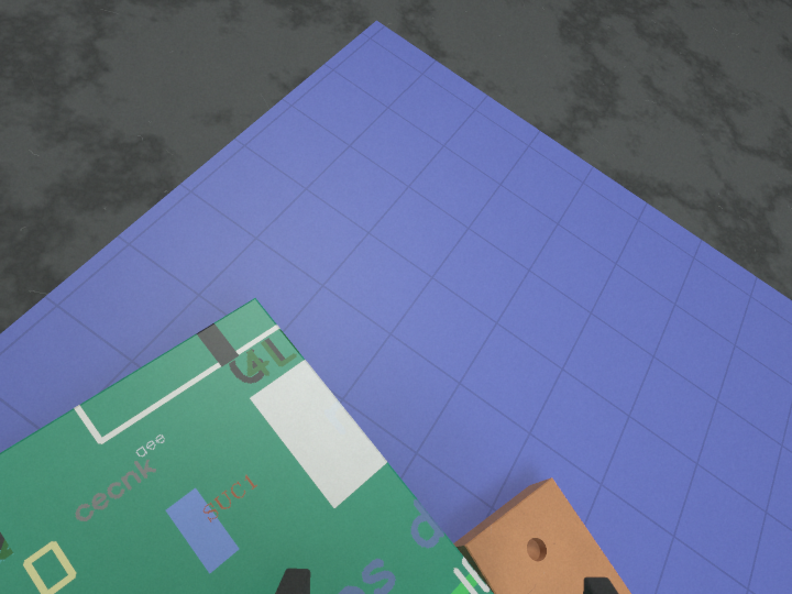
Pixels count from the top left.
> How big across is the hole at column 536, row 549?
0.3 in
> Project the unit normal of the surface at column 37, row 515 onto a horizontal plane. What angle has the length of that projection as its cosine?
90 degrees
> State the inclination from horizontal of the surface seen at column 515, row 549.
0 degrees
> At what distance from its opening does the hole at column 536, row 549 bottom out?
0.2 in
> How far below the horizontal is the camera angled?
60 degrees
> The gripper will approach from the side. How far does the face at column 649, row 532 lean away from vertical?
90 degrees
